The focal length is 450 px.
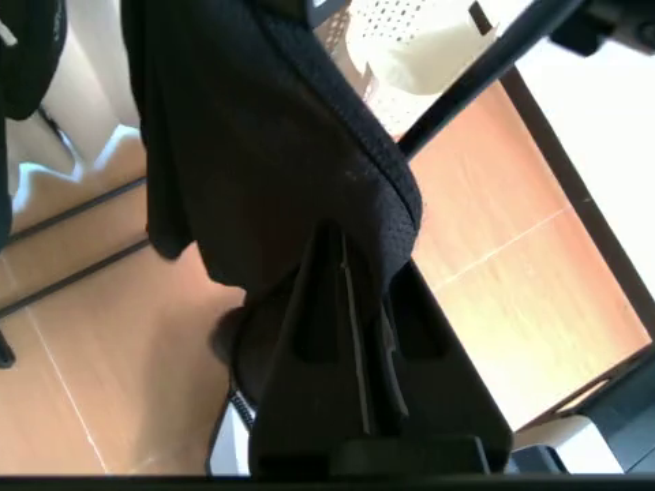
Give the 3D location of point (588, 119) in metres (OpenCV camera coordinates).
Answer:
(0.807, -0.391, 1.384)

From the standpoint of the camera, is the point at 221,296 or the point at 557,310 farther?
the point at 557,310

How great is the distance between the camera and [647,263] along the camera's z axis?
1.422 meters

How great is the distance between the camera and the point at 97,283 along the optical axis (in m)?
1.196

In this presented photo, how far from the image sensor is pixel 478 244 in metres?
1.453

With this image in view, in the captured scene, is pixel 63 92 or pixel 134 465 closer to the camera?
pixel 63 92

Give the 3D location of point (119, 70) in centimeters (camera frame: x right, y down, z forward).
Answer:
(-44.2, -37.3, 93.7)

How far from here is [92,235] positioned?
1210mm

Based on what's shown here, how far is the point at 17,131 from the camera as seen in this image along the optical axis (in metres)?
0.940

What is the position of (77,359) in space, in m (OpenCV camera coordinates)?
(-0.650, 0.296, 1.145)

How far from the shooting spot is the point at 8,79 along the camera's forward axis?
1.775 ft

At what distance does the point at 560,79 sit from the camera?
140.8 centimetres

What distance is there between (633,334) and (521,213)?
550 mm

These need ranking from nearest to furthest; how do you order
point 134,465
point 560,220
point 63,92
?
point 63,92
point 134,465
point 560,220

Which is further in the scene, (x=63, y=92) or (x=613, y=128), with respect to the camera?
(x=613, y=128)

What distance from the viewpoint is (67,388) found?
3.695 feet

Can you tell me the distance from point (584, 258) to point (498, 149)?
18.66 inches

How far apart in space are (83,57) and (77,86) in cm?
6.3

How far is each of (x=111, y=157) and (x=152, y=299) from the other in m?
0.426

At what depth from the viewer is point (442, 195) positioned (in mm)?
1462

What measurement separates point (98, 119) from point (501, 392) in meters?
1.350

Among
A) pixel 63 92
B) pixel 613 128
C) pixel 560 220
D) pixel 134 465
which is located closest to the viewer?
pixel 63 92

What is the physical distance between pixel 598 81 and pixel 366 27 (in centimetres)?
70.1
